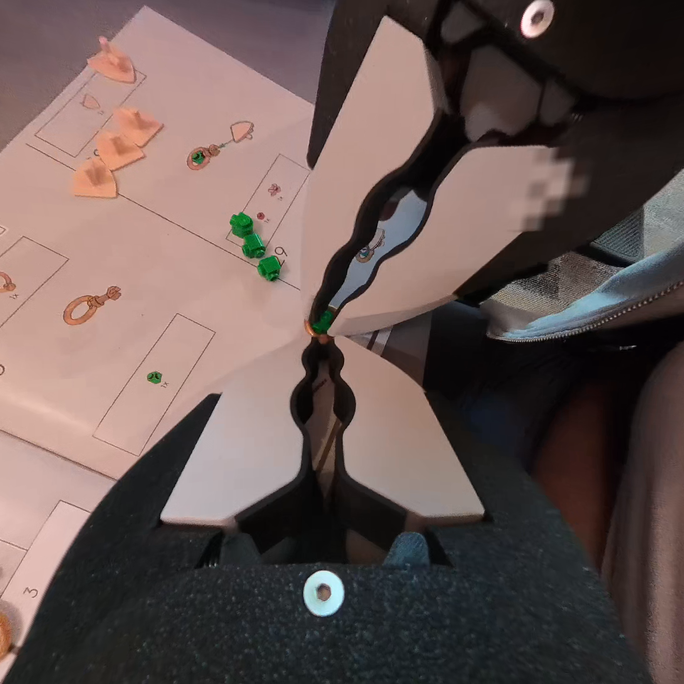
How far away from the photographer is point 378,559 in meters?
0.131

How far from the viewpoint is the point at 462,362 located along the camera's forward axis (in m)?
0.297

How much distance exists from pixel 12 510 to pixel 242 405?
0.298 ft

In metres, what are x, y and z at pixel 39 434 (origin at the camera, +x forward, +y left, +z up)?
(0.109, 0.105, -0.033)

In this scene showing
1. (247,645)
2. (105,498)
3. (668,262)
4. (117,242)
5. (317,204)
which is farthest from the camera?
(668,262)

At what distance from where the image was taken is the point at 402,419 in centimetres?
8.6

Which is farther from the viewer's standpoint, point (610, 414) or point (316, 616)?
point (610, 414)

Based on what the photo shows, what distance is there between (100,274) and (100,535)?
10.8 centimetres

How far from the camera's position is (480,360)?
294 mm

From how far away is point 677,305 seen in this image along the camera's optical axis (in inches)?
6.53

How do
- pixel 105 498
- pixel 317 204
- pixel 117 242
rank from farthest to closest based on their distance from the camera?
1. pixel 117 242
2. pixel 317 204
3. pixel 105 498

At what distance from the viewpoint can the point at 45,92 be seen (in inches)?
5.61

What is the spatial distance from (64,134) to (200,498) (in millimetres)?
166

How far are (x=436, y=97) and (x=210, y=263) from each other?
100 mm

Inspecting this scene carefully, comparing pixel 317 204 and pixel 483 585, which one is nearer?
pixel 483 585

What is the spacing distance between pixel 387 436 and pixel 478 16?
0.099 meters

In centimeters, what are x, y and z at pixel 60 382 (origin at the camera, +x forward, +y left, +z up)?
(11.5, 10.2, -1.5)

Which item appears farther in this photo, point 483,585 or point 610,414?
point 610,414

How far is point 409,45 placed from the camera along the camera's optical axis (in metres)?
0.089

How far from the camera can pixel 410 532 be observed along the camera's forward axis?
5.9cm

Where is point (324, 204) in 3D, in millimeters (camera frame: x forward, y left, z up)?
(113, 6, 45)

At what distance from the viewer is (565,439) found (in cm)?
20.1

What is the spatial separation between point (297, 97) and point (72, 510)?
0.681 ft
